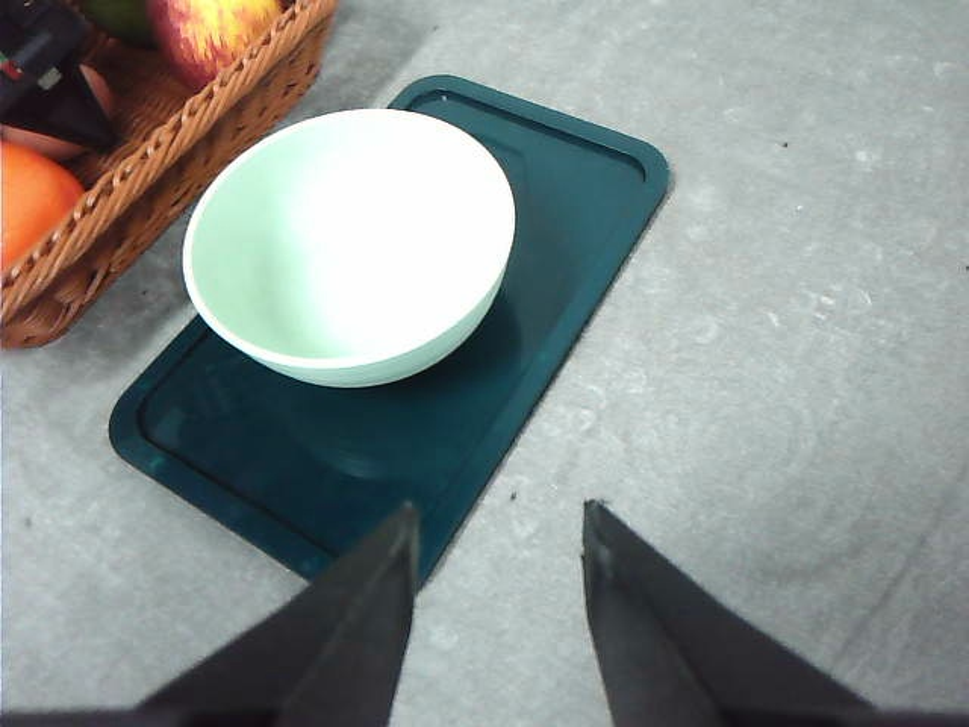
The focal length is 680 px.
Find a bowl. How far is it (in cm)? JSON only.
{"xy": [352, 234], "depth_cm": 32.6}
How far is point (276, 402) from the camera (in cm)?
30.7
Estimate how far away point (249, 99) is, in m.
0.35
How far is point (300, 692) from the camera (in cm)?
6.9
